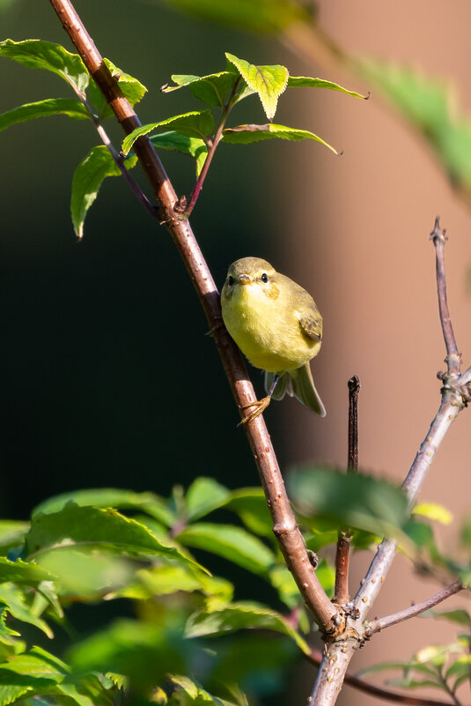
Input: Check whether the distance from the camera to the serrated green leaf @ [95, 533] exceeds 22 cm. (yes/no)
Output: Yes.
Input: Say the depth of the leaf stem @ [210, 152]. Answer in cm.
Output: That's 59.6 cm.
Input: Please report the distance between the lens and the thin bare twig @ [350, 467]. Answer in cm.
Output: Its depth is about 48.9 cm.
Input: quick q: the grey dry branch @ [413, 609] farther from cam than the spot at [386, 523]? (yes/no)
Output: Yes.
Input: Which is closer to where the photo was taken from, the spot at [195, 534] or the spot at [225, 0]?
Output: Going with the spot at [225, 0].
Input: From the camera, how far is the spot at [95, 517] (cm)?
Output: Its depth is about 56.0 cm.
